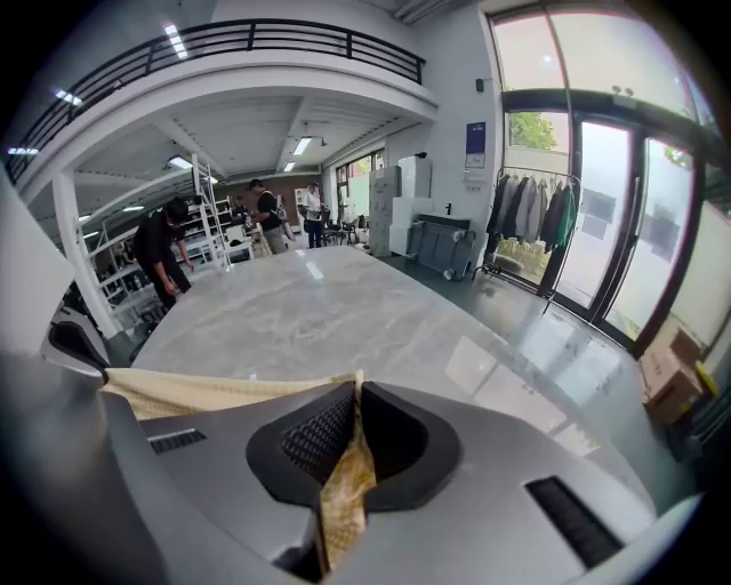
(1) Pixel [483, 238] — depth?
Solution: 2.00 metres.
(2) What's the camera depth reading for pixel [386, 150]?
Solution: 2.93 metres.
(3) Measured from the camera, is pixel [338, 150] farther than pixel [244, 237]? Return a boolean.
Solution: True
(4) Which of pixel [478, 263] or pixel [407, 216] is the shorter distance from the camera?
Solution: Pixel [478, 263].
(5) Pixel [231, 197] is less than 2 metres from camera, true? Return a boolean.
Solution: False
